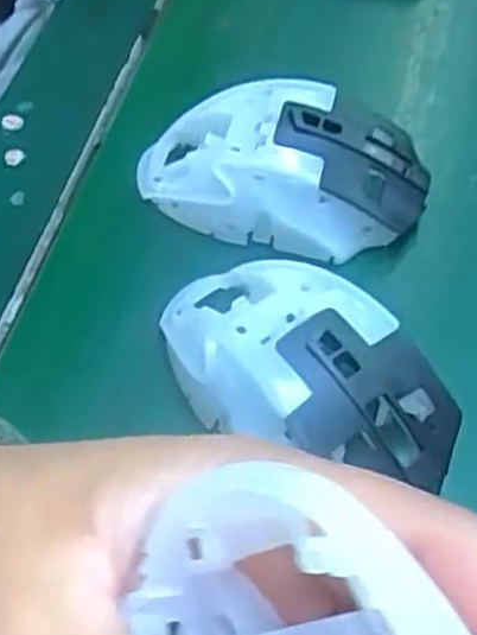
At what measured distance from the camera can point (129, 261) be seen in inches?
27.89

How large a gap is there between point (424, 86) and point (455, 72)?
0.03 m

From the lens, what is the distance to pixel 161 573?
131 millimetres

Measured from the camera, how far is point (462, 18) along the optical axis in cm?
44.1

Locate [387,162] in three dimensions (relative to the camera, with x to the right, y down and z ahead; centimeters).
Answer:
(5.8, -6.1, 35.0)

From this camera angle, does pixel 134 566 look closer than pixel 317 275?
Yes

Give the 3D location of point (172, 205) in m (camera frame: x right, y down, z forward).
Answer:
(-0.027, -0.045, 0.354)

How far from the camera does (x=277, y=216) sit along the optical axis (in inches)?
13.27

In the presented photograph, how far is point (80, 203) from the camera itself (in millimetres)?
701

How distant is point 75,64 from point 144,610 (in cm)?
50.4

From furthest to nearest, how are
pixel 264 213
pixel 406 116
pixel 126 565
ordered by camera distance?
pixel 406 116 → pixel 264 213 → pixel 126 565

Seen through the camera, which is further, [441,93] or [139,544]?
[441,93]

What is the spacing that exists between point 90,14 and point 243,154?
0.25 metres

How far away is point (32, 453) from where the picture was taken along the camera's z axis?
0.15 m

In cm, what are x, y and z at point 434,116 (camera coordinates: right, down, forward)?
(8.8, -8.9, 40.1)

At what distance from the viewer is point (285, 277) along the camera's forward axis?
304 millimetres

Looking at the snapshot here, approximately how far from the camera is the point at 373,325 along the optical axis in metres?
0.29

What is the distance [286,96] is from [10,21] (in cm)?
35.5

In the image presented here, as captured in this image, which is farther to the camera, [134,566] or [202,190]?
[202,190]

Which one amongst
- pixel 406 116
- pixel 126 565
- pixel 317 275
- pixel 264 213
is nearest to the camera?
pixel 126 565

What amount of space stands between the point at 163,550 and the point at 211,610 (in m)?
0.01

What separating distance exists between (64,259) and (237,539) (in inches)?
24.95

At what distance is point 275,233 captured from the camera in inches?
13.54
